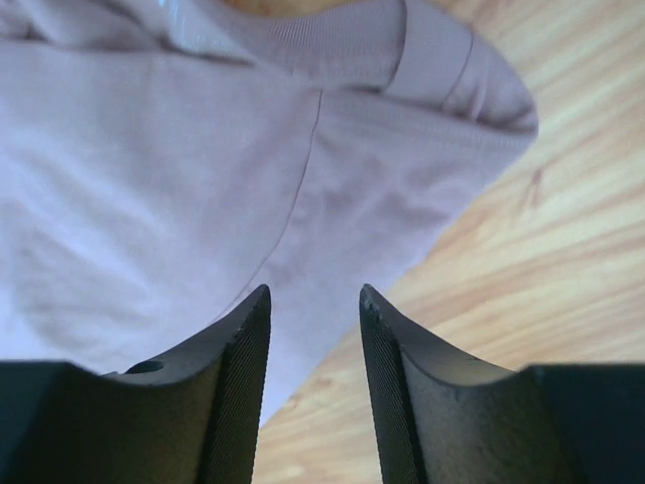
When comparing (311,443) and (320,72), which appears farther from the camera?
(311,443)

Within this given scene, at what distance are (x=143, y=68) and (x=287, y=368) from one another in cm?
18.3

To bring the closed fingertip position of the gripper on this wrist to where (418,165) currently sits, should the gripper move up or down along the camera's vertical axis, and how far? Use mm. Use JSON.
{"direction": "up", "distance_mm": 52}

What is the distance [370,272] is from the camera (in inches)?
7.84

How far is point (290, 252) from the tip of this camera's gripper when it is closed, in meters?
0.056

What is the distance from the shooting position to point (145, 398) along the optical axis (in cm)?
4.4

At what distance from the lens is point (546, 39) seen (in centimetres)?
13.4

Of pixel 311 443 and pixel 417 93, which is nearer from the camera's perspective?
pixel 417 93

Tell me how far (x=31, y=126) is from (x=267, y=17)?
0.133m

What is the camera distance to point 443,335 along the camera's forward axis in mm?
211

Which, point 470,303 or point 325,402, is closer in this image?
point 470,303

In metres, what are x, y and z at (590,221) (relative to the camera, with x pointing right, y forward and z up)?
(0.116, 0.164, 0.008)

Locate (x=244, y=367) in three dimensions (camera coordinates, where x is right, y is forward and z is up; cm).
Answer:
(-1.8, 9.5, -3.1)

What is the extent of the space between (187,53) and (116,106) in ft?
0.147

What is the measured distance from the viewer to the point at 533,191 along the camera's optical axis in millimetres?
162

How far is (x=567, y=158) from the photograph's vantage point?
0.153 meters

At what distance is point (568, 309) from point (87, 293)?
9.89 inches

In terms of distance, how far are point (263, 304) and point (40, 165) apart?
0.160 metres

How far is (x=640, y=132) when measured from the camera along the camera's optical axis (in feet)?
0.471

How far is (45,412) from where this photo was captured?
0.033 metres

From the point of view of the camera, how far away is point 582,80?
5.45 inches

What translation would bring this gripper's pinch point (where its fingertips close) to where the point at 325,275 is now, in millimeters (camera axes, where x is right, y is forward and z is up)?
(5, 56, 2)

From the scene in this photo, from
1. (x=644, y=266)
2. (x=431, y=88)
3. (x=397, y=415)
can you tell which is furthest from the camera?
(x=644, y=266)

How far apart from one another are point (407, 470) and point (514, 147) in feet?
0.428

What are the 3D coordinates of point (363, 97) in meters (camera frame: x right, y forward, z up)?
(0.018, 0.156, 0.057)

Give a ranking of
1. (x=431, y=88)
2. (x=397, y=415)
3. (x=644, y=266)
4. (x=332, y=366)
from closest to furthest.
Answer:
(x=397, y=415), (x=431, y=88), (x=644, y=266), (x=332, y=366)

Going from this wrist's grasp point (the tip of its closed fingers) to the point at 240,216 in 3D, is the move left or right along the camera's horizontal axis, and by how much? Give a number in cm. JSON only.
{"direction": "left", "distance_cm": 3.8}
